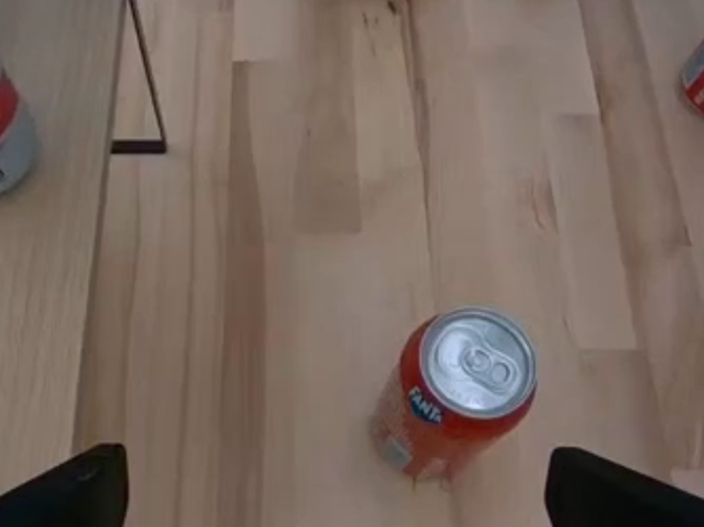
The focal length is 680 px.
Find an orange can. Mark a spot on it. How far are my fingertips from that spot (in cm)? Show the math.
Where the fingertips would meet: at (346, 482), depth ≈ 11.0 cm
Orange can: at (460, 395), depth ≈ 30.9 cm
Ahead = object depth - fingertip depth = 30.9 - 11.0 = 19.9 cm
Right of the fingertips ≈ 7.0 cm
Down from the fingertips ≈ -0.5 cm
Distance = √(ahead² + right² + down²) = √(19.9² + 7.0² + (-0.5)²) = 21.1 cm
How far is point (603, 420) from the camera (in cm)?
43.0
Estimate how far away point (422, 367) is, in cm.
31.3
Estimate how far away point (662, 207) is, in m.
0.486
